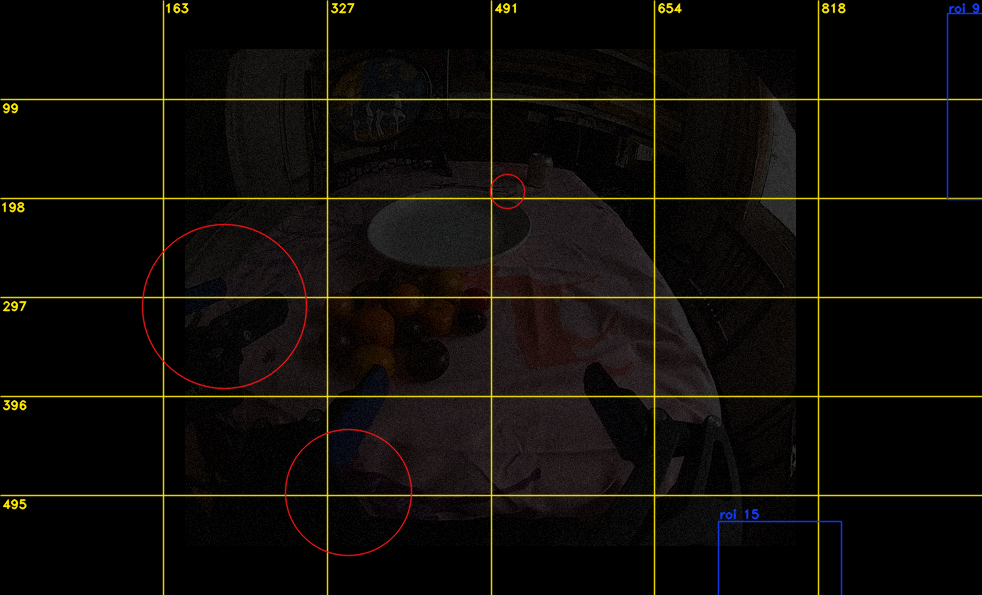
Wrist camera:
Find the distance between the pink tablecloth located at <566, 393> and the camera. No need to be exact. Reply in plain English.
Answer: The pink tablecloth located at <566, 393> appears at a camera distance of 19 centimeters.
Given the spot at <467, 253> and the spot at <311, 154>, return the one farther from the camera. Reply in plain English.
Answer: For the spot at <467, 253> versus the spot at <311, 154>, the deeper object is the spot at <311, 154>.
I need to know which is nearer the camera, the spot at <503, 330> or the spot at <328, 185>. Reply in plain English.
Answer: Out of the spot at <503, 330> and the spot at <328, 185>, closest to the camera is the spot at <503, 330>.
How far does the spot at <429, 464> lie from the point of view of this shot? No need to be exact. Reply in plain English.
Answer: The spot at <429, 464> has a depth from the camera of 14 centimeters.
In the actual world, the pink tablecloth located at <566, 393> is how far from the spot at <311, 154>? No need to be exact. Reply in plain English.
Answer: The real-world distance between the pink tablecloth located at <566, 393> and the spot at <311, 154> is approximately 189 centimeters.
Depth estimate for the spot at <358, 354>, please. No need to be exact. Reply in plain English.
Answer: The spot at <358, 354> is at a depth of 18 centimeters.
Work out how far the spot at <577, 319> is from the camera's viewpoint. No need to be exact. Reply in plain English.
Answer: The camera is separated from the spot at <577, 319> by 26 centimeters.
